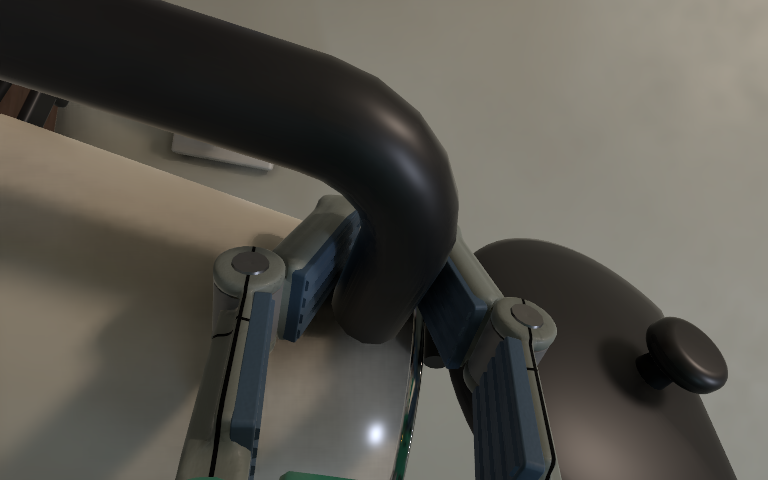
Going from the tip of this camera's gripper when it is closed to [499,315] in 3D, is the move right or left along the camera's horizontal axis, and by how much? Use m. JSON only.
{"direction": "right", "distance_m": 0.026}

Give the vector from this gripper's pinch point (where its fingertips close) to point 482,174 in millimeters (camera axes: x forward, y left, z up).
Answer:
(251, -89, 63)

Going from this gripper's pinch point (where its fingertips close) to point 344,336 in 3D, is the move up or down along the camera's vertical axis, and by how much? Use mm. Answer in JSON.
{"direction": "down", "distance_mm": 24}

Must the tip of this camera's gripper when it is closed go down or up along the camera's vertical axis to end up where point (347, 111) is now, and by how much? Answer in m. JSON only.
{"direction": "up", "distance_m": 0.027}

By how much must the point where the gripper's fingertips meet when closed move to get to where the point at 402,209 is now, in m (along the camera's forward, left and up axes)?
(-0.041, -0.004, 0.010)

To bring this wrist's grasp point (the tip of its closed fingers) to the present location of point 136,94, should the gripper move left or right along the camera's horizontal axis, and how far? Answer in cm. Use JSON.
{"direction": "left", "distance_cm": 4.3}

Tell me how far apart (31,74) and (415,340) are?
4.24 inches

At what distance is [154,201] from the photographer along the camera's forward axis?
0.131 m

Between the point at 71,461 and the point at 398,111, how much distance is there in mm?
110

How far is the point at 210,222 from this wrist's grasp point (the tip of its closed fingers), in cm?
5.6

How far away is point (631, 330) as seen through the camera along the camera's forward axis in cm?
15.1

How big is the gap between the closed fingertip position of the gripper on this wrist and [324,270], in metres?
0.025

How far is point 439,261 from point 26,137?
0.461 ft

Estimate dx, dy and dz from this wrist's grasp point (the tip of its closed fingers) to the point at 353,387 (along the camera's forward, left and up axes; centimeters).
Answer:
(-1.1, 0.8, -3.7)

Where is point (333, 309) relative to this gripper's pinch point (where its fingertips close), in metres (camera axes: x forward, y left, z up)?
(-0.003, 0.015, -0.016)

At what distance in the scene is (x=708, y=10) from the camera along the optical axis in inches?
15.23

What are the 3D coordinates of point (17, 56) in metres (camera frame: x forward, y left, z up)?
(0.071, 0.062, 0.031)

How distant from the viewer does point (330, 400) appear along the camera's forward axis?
0.114 m

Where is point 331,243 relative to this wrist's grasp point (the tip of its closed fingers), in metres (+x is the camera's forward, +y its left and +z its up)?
(-0.021, 0.013, 0.003)

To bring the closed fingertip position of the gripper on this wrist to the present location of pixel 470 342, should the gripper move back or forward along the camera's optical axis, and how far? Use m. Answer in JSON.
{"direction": "back", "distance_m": 0.023}
